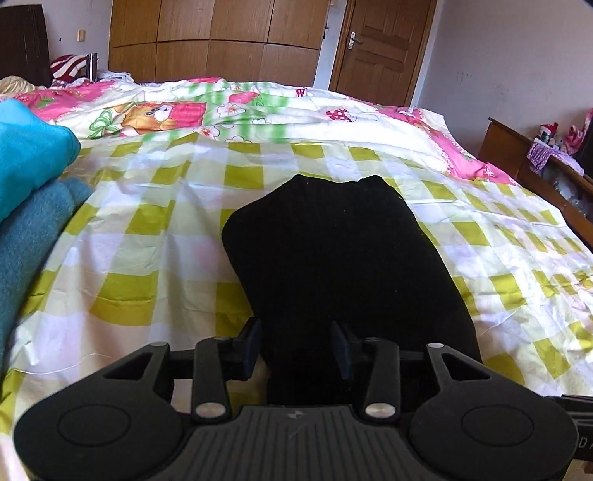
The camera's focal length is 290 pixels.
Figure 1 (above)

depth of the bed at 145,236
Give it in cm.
25.9
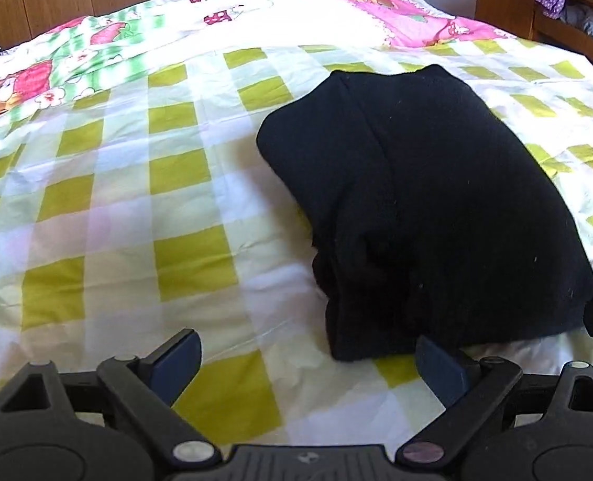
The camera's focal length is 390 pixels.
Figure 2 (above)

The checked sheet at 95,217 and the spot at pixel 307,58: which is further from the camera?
spot at pixel 307,58
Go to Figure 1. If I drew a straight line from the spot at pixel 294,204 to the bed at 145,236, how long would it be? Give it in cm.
15.1
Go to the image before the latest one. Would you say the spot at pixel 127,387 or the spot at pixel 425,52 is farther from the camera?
spot at pixel 425,52
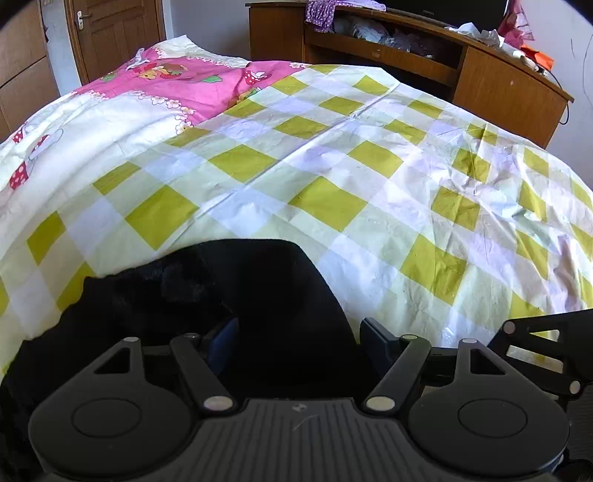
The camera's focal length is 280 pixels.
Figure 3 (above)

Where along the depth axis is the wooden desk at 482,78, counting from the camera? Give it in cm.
54.5
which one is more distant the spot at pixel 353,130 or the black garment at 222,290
spot at pixel 353,130
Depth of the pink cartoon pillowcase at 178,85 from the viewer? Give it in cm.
35.9
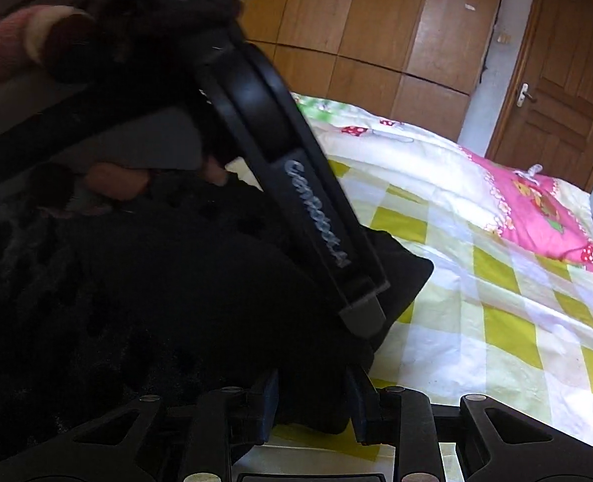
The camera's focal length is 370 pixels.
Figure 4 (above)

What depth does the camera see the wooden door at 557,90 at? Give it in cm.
198.7
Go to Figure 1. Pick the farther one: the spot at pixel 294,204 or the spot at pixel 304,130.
spot at pixel 304,130
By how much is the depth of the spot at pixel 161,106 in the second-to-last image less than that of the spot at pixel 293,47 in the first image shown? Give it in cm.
147.6
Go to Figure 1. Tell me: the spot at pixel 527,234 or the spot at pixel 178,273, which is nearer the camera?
spot at pixel 178,273
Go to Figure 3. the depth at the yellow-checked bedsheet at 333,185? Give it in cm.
26.4
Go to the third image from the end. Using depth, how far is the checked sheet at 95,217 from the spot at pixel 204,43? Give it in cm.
36.3
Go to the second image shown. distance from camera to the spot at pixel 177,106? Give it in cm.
42.2
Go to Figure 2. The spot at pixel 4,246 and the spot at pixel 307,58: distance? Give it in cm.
41.6
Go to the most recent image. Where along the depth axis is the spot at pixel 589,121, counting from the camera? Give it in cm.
196.1
